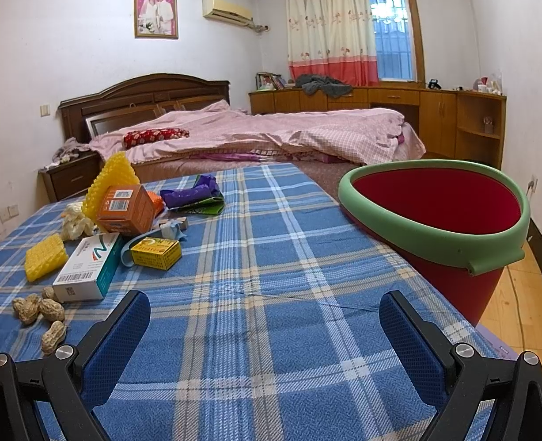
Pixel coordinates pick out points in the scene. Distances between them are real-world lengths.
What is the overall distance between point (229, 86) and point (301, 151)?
8.802 feet

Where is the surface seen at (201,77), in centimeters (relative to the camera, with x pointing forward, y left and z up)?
(276.9, 80.1, 164.4)

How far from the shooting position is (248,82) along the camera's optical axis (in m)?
3.505

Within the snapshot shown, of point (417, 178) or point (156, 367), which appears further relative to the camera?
point (417, 178)

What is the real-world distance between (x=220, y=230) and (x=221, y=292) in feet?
0.338

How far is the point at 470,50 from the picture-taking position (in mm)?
2069

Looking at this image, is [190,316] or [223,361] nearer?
[223,361]

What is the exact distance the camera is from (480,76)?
2.121 meters

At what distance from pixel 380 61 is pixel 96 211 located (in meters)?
3.725

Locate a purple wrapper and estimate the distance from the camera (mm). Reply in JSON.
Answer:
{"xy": [189, 194], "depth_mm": 329}

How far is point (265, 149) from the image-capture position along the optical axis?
103.0 centimetres

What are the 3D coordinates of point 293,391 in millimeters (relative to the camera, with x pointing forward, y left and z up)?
(113, -11, -82)

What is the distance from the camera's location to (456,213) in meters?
0.355

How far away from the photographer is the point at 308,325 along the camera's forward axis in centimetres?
15.4

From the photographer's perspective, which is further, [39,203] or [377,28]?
[377,28]

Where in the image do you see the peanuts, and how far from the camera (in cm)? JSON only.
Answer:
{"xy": [45, 309], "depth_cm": 15.2}

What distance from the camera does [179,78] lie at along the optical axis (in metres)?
2.462

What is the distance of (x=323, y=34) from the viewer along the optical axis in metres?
2.952

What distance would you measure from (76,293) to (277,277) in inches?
6.60
